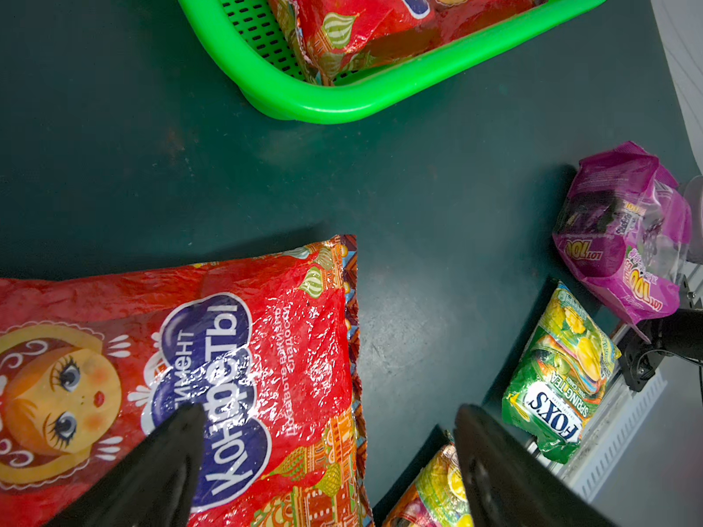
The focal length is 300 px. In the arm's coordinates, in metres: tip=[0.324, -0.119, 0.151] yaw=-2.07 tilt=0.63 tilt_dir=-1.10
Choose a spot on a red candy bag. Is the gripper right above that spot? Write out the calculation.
Red candy bag: at (55, 368)
Spot straight below the gripper: (272, 348)
Error right in the image ≈ -0.105 m
Error up in the image ≈ 0.003 m
Image right, in the arm's axes = (cos(yaw), sin(yaw)) = (cos(-2.07), sin(-2.07)) = (-0.479, -0.878)
Image up, in the arm's axes = (-sin(yaw), cos(yaw)) = (0.878, -0.479)
Move = error right × image right + error up × image up = -0.105 × (-0.479, -0.878) + 0.003 × (0.878, -0.479) = (0.053, 0.091) m
Target = tip + move = (0.324, -0.119) + (0.053, 0.091) = (0.377, -0.028) m
Length of the move = √(0.053² + 0.091²) = 0.105 m
Lined up (within 0.02 m)? 0.105 ≥ 0.02, so no
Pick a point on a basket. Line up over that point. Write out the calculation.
Basket: at (362, 95)
Spot straight below the gripper: (272, 348)
Error right in the image ≈ 0.032 m
Error up in the image ≈ 0.127 m
Image right, in the arm's axes = (cos(yaw), sin(yaw)) = (cos(-2.07), sin(-2.07)) = (-0.479, -0.878)
Image up, in the arm's axes = (-sin(yaw), cos(yaw)) = (0.878, -0.479)
Move = error right × image right + error up × image up = 0.032 × (-0.479, -0.878) + 0.127 × (0.878, -0.479) = (0.096, -0.089) m
Target = tip + move = (0.324, -0.119) + (0.096, -0.089) = (0.420, -0.208) m
Length of the move = √(0.096² + (-0.089)²) = 0.131 m
Lined up before moving (within 0.02 m)? 0.131 ≥ 0.02, so no
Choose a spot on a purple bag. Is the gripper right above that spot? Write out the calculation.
Purple bag: at (623, 229)
Spot straight below the gripper: (272, 348)
Error right in the image ≈ 0.348 m
Error up in the image ≈ 0.082 m
Image right, in the arm's axes = (cos(yaw), sin(yaw)) = (cos(-2.07), sin(-2.07)) = (-0.479, -0.878)
Image up, in the arm's axes = (-sin(yaw), cos(yaw)) = (0.878, -0.479)
Move = error right × image right + error up × image up = 0.348 × (-0.479, -0.878) + 0.082 × (0.878, -0.479) = (-0.095, -0.345) m
Target = tip + move = (0.324, -0.119) + (-0.095, -0.345) = (0.229, -0.464) m
Length of the move = √((-0.095)² + (-0.345)²) = 0.358 m
Lined up (within 0.02 m)? 0.358 ≥ 0.02, so no
